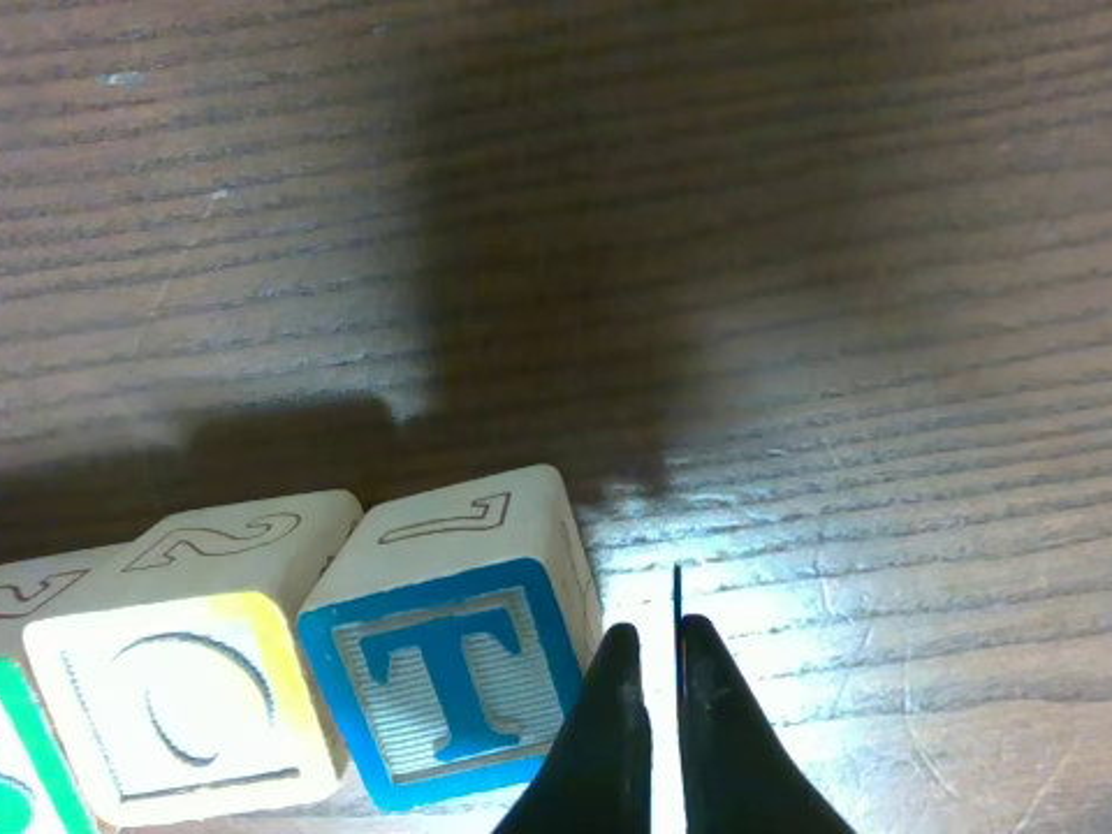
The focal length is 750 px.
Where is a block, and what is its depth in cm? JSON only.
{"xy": [452, 605], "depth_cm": 8.5}
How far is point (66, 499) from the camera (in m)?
0.11
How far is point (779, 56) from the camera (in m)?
0.10
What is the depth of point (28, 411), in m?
0.11
